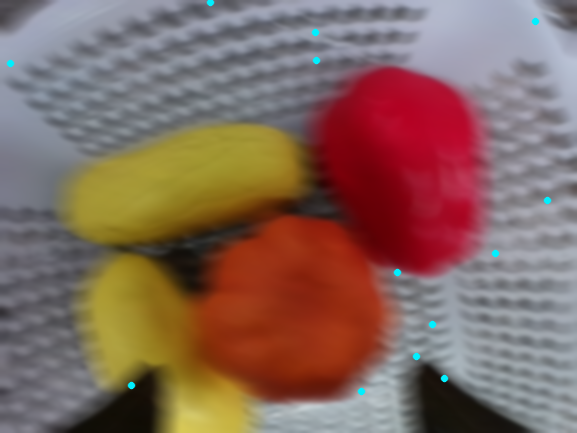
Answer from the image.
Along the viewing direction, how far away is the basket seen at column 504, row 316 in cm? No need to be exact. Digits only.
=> 13
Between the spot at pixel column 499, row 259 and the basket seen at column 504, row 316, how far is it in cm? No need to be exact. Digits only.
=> 3
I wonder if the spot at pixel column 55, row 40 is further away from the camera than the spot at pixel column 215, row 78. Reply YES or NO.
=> NO
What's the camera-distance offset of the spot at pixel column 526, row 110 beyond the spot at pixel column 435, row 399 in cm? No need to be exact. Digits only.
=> 2
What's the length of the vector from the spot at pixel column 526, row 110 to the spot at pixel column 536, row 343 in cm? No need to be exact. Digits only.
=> 11
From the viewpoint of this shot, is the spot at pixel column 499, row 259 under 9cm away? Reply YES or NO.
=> NO
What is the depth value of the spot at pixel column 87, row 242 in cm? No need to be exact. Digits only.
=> 15
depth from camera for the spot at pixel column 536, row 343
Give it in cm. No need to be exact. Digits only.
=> 11
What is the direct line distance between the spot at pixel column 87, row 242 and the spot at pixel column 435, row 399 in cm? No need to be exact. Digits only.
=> 17
